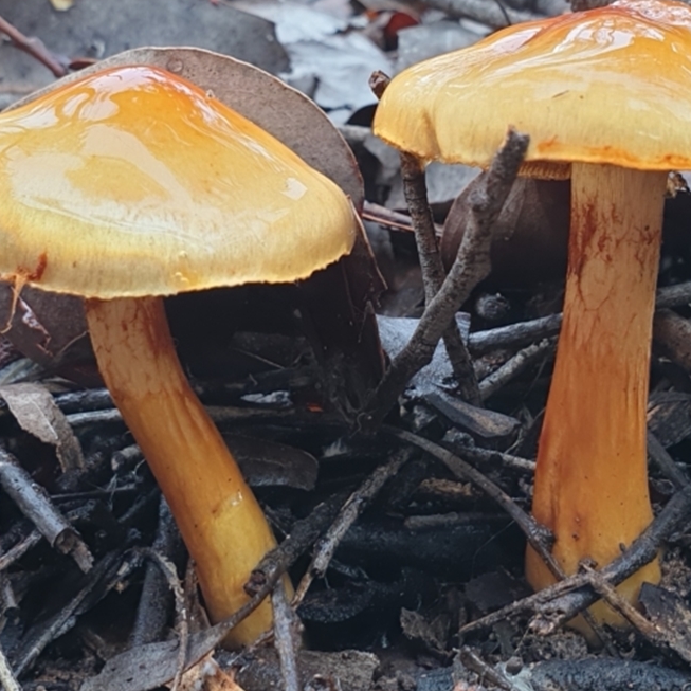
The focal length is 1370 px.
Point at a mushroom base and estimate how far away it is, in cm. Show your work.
Position in the image: (602, 380)
Edges: (593, 612), (618, 170)
Size in the image = √((618 - 593)² + (612 - 170)²) = 443 px
Real size ≈ 5.6 cm
Depth = focal length · real size / size in the image = 1370 · 5.6 / 443 = 17.3 cm
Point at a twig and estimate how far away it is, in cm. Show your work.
Position in the image: (431, 256)
Edges: (377, 72), (472, 402)
Size in the image = √((472 - 377)² + (402 - 72)²) = 343 px
Real size ≈ 4.3 cm
Depth = focal length · real size / size in the image = 1370 · 4.3 / 343 = 17.2 cm
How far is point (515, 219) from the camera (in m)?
0.20
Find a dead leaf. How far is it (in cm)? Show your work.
Position in the image: (43, 421)
Edges: (11, 384), (82, 468)
Size in the image = √((82 - 11)² + (468 - 384)²) = 110 px
Real size ≈ 1.5 cm
Depth = focal length · real size / size in the image = 1370 · 1.5 / 110 = 18.7 cm
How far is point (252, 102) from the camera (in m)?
0.19
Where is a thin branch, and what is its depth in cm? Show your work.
Position in the image: (455, 278)
Edges: (373, 429), (525, 137)
Size in the image = √((525 - 373)² + (429 - 137)²) = 329 px
Real size ≈ 3.7 cm
Depth = focal length · real size / size in the image = 1370 · 3.7 / 329 = 15.4 cm
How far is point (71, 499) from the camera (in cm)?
18.4
